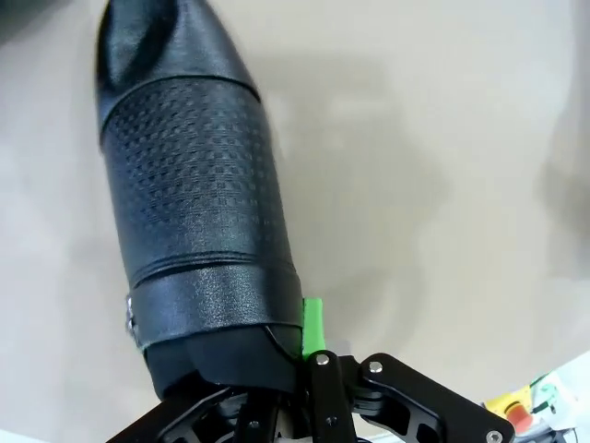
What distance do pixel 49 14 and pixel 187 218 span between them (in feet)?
0.570

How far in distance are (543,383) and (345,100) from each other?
0.578 meters

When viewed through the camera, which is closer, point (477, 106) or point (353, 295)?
point (477, 106)

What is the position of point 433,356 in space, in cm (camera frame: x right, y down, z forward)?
(10.6, 10.1, 23.2)

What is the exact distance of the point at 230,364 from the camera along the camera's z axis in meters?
0.098

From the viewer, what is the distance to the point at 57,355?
0.220m

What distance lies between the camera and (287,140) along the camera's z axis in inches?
6.83

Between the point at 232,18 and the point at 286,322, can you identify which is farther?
the point at 232,18

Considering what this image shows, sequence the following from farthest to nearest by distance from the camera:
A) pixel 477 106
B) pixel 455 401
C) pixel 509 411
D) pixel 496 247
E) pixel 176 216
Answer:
pixel 509 411 > pixel 496 247 > pixel 477 106 > pixel 176 216 > pixel 455 401

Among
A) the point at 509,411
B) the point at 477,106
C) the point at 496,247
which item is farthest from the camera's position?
the point at 509,411

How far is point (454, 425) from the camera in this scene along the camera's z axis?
0.070 meters

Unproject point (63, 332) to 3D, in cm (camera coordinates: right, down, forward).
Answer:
(-18.6, 8.4, 21.1)

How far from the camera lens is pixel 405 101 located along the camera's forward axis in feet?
0.552

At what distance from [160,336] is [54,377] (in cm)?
24.1

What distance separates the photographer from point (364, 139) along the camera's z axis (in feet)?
0.574

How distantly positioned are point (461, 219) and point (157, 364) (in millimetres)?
185

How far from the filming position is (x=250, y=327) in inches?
4.11

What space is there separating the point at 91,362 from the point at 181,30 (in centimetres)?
24.8

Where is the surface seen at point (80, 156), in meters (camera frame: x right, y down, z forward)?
(-0.129, -0.042, 0.168)

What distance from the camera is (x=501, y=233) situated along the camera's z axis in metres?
0.199

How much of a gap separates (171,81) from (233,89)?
0.026 m

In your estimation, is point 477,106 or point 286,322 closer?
point 286,322

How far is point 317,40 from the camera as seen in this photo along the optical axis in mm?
155
